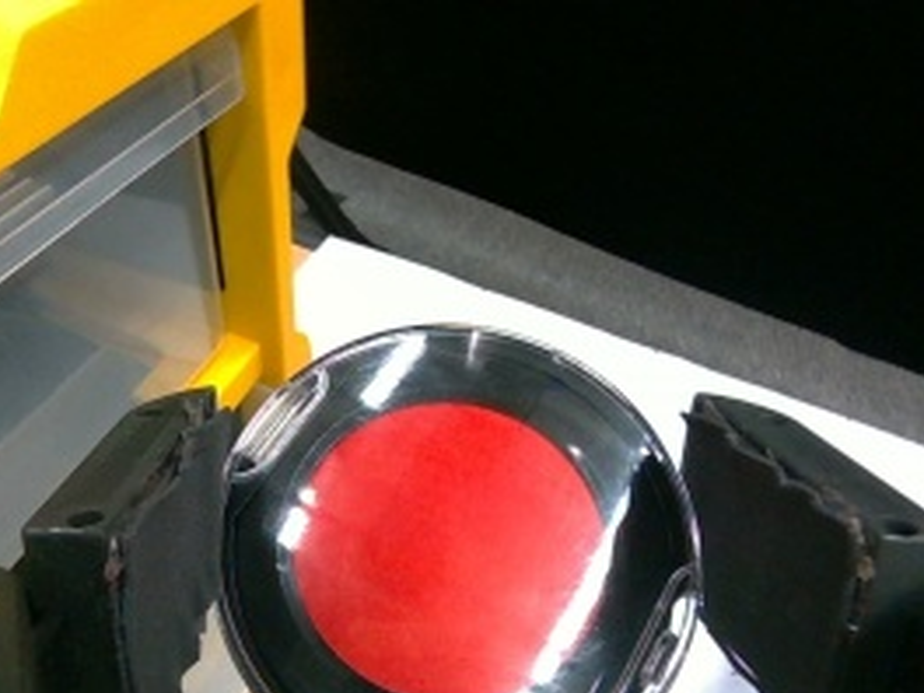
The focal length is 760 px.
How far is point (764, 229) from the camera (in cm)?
140.1
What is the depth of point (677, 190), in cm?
143.3
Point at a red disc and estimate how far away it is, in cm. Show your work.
Location: (446, 537)
Endpoints: (340, 443), (558, 661)
Apparent size = sqrt((558 - 340)^2 + (661 - 443)^2) = 308 px
True size ≈ 3.4 cm
Distance = focal length * true size / apparent size = 760 * 3.4 / 308 = 8.4 cm
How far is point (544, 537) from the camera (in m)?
0.086
